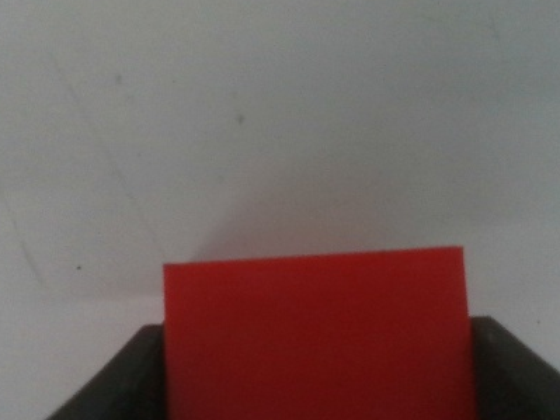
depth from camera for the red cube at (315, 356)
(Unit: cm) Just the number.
10.3
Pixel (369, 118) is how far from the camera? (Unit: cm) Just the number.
15.4
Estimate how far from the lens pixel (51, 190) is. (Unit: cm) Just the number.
14.2
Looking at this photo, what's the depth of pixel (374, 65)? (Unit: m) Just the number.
0.156
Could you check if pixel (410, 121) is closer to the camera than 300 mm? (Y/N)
Y
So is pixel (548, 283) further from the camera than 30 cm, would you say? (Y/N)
N
